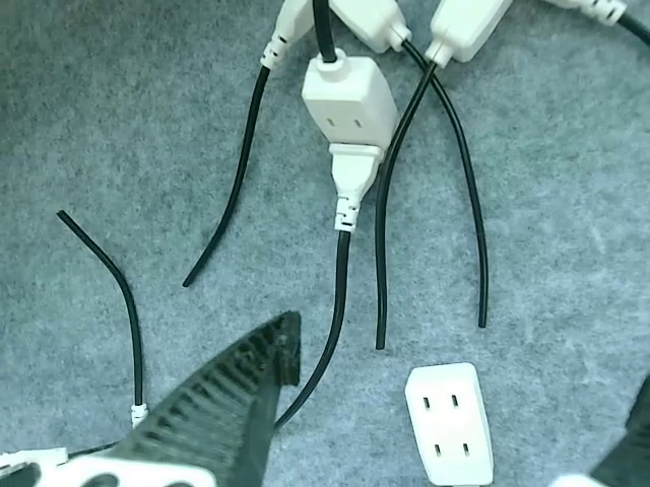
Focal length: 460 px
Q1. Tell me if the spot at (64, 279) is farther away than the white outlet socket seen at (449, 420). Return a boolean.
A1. true

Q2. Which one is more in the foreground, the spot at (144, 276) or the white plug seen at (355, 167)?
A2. The white plug seen at (355, 167) is in front.

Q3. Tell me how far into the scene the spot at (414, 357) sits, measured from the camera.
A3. Close to 217 mm.

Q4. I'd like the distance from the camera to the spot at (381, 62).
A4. It's about 212 mm away.

